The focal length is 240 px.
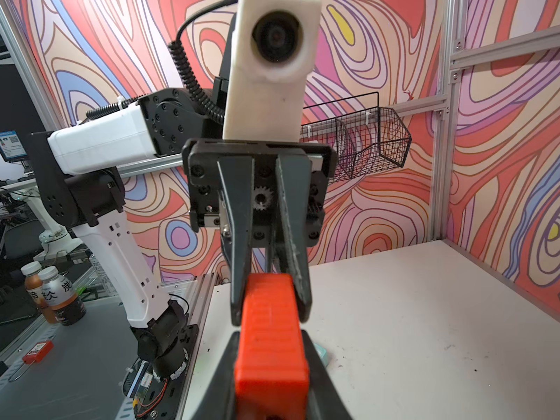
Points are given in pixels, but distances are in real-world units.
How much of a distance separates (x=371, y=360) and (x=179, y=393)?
36.6cm

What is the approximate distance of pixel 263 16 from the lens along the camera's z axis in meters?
0.097

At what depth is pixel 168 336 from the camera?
416 mm

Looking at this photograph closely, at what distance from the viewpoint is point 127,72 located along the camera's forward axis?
1.863 ft

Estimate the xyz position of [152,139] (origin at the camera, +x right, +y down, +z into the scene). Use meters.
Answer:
(-0.135, -0.070, 0.240)

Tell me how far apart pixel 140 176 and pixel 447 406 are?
0.807 metres

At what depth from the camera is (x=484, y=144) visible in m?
0.605

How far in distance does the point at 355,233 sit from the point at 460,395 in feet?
1.472

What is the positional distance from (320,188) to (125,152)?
22.9 centimetres

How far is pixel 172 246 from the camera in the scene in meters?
0.737

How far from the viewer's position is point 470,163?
64.8 centimetres

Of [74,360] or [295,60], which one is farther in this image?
[74,360]

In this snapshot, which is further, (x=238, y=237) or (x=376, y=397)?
(x=376, y=397)

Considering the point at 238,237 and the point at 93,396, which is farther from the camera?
the point at 93,396

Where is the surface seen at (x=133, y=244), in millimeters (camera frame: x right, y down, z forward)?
(-256, 56, 395)

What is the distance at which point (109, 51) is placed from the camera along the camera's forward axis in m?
0.549

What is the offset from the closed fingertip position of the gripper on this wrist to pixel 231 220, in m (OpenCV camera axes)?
(-0.017, -0.045, 0.017)

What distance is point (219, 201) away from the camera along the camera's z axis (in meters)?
0.165

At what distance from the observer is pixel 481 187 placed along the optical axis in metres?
0.631

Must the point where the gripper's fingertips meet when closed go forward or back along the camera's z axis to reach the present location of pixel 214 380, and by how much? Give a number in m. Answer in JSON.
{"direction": "back", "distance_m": 0.025}

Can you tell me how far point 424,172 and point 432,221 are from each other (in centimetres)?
15.4

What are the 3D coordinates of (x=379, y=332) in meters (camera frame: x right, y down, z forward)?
(0.203, 0.237, 0.498)

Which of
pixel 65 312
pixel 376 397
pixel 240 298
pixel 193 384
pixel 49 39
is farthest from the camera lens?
pixel 65 312

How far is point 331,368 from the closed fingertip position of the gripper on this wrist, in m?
0.430

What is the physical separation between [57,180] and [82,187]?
29mm

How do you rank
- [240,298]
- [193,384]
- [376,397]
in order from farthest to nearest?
[193,384] > [376,397] > [240,298]

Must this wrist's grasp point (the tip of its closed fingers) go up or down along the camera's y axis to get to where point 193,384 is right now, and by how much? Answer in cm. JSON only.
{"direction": "down", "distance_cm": 27.2}
